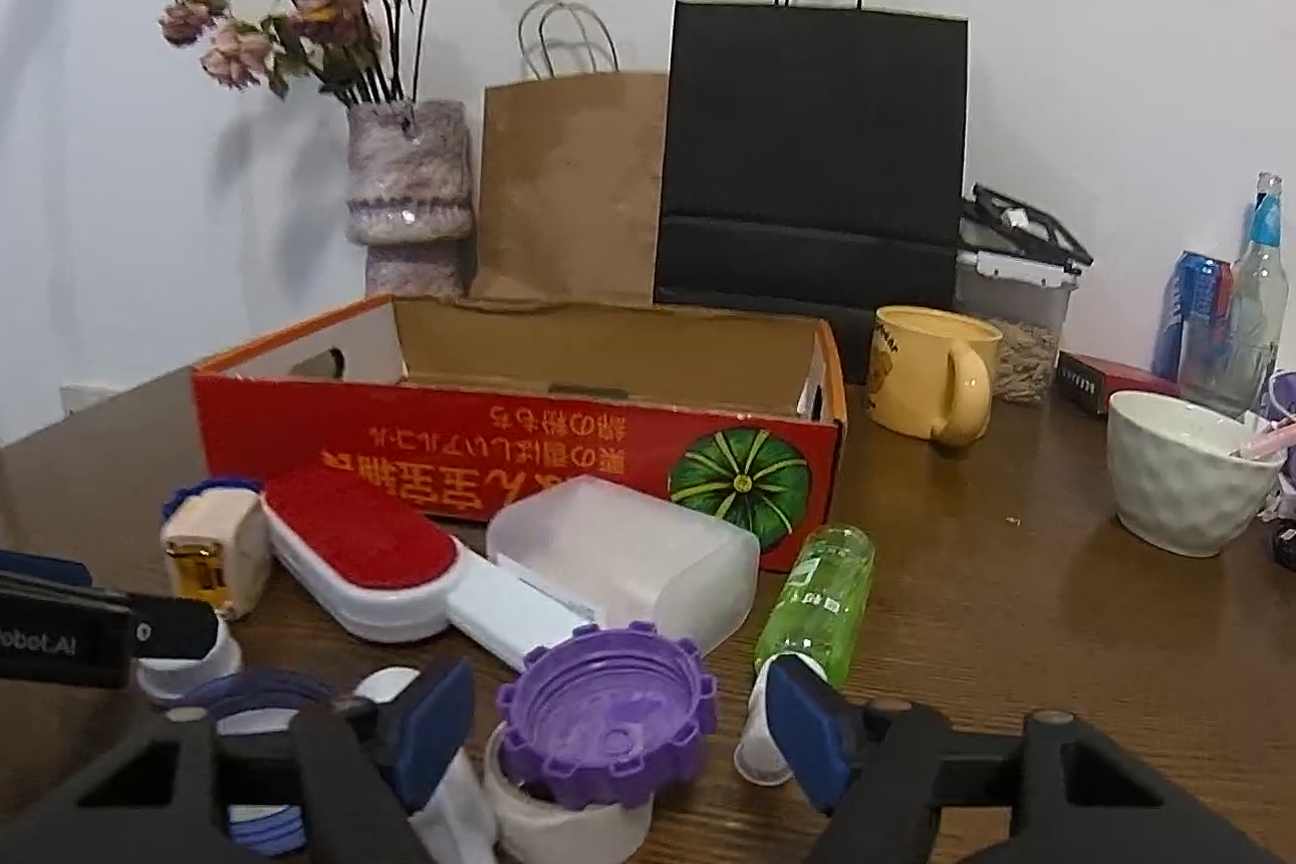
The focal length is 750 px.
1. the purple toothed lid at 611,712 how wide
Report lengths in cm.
5.2
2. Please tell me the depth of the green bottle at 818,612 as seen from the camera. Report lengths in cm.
24.2
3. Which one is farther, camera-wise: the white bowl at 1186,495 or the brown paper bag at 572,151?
brown paper bag
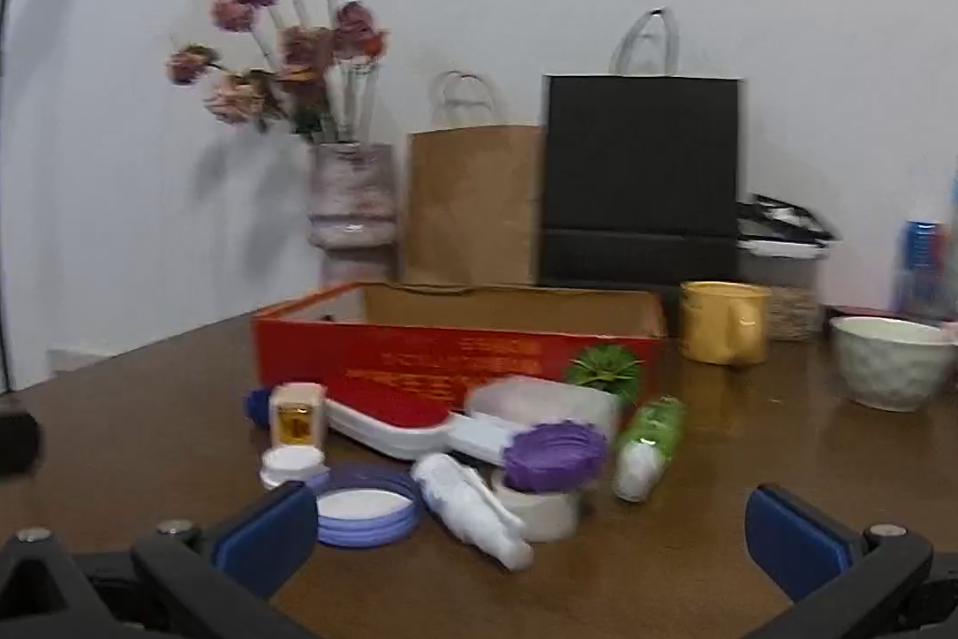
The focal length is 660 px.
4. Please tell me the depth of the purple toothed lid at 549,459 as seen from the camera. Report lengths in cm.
32.8
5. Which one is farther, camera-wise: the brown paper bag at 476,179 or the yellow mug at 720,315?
brown paper bag
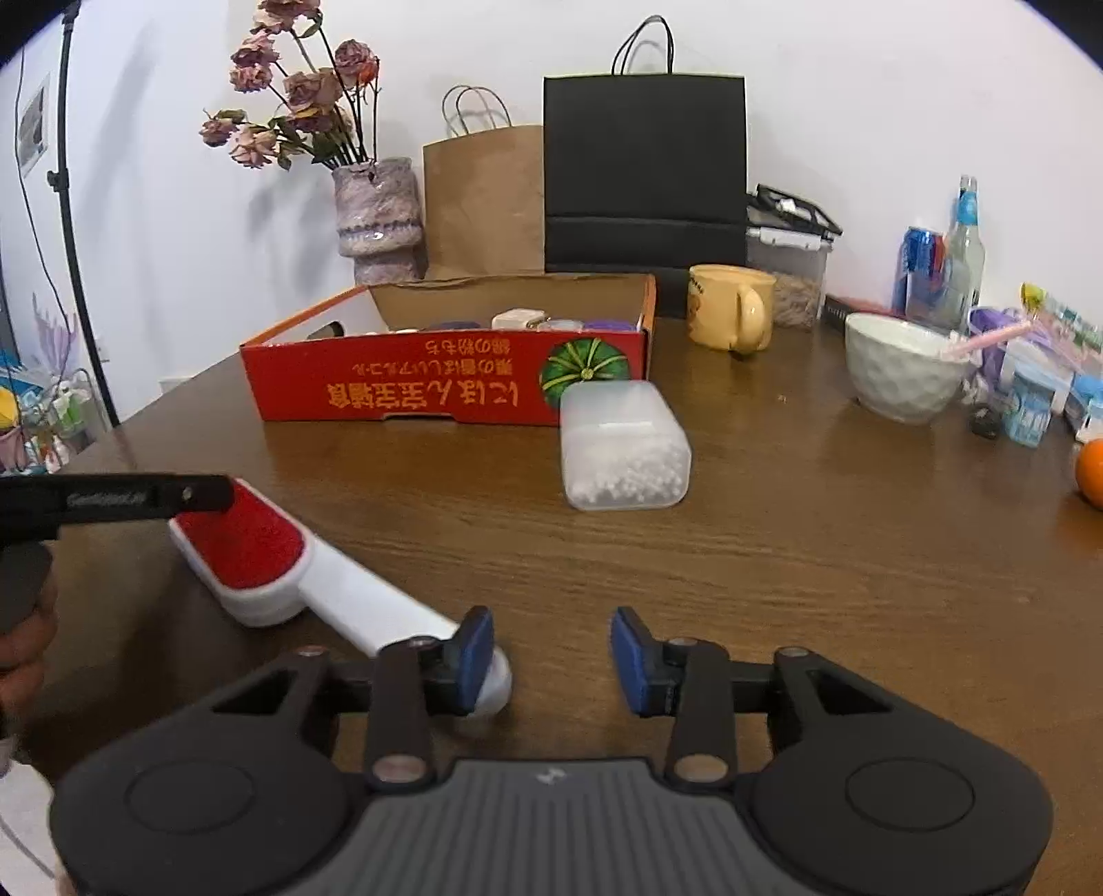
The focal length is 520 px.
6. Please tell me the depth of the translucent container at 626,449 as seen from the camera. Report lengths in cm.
25.0
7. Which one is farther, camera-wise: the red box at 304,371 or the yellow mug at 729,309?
yellow mug
